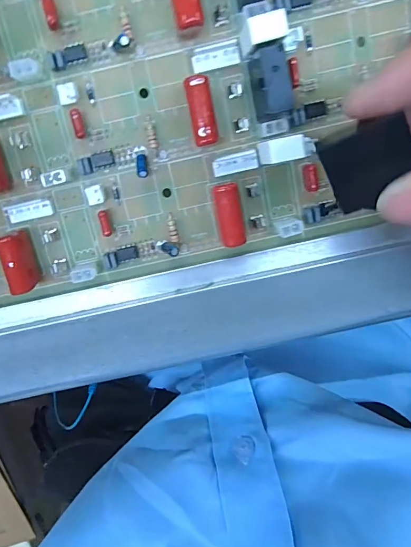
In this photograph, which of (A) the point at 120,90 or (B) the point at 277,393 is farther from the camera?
(B) the point at 277,393

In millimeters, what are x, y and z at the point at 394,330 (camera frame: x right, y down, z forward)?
(158, 47, 339)

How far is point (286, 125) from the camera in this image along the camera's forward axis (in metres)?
0.16

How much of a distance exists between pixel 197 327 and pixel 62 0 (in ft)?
0.50

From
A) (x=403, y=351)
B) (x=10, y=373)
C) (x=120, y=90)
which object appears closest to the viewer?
(x=120, y=90)

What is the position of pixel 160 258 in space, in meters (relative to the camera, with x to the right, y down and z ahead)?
(-0.022, -0.008, 0.184)

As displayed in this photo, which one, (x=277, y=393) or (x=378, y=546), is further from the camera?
(x=277, y=393)

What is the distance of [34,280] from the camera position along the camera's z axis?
173 millimetres

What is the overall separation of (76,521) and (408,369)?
0.26 m

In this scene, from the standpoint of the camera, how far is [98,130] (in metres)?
0.17

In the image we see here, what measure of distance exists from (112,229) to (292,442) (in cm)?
13.7

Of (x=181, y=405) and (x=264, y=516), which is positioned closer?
(x=264, y=516)

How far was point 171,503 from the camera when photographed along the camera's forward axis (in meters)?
0.19

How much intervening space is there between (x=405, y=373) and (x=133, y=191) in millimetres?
265

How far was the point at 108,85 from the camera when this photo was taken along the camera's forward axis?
16.1 cm

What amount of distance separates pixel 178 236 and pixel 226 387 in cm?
10.9

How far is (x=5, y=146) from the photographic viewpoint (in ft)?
0.54

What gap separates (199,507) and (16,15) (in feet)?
0.76

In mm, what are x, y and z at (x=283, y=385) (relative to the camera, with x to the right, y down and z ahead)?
(47, 67, 242)

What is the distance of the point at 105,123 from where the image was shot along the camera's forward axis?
165mm

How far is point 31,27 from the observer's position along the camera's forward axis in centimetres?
15.2

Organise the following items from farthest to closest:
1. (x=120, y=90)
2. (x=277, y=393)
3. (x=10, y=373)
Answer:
(x=277, y=393) > (x=10, y=373) > (x=120, y=90)

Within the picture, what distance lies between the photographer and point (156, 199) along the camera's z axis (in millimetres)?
176
